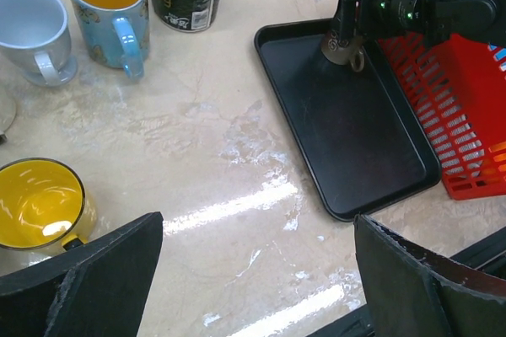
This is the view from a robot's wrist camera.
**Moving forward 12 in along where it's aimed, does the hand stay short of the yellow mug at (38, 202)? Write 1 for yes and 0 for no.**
0

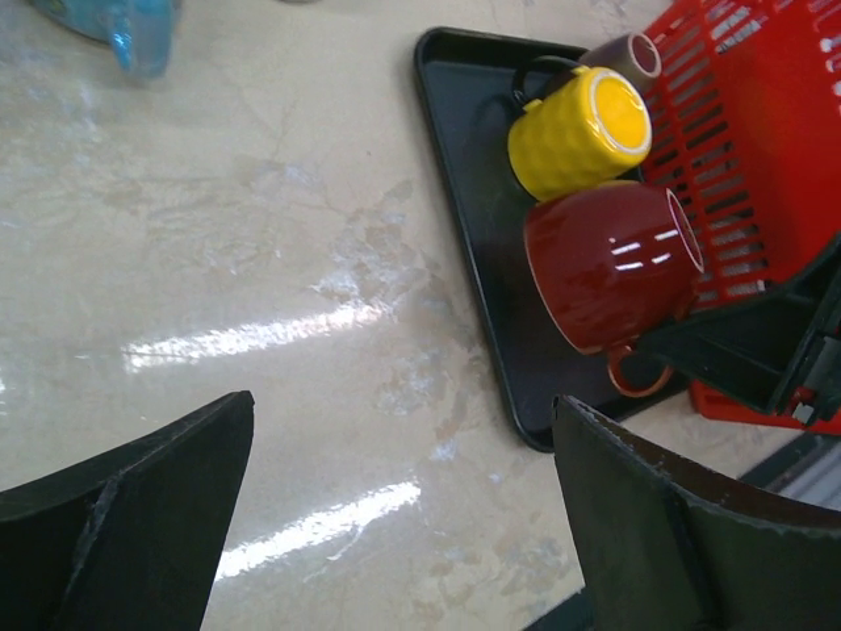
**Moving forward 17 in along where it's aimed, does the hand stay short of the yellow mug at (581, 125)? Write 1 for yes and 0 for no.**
0

